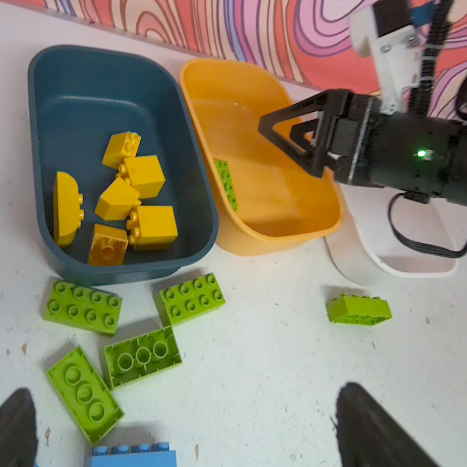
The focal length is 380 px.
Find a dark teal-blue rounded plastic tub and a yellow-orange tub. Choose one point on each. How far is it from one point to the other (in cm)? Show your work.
Dark teal-blue rounded plastic tub: at (100, 94), depth ~ 46.5 cm
Yellow-orange tub: at (290, 206), depth ~ 50.2 cm
Gap across the image ~ 27.3 cm
Depth gap = 50.2 - 46.5 = 3.7 cm
Distance = sqrt(gap across the image**2 + depth gap**2) = sqrt(27.3**2 + 3.7**2) = 27.5 cm
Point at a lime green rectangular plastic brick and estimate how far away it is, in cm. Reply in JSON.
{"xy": [81, 389], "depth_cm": 30.7}
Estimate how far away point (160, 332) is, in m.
0.341
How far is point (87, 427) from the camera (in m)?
0.294
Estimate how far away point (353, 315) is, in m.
0.422
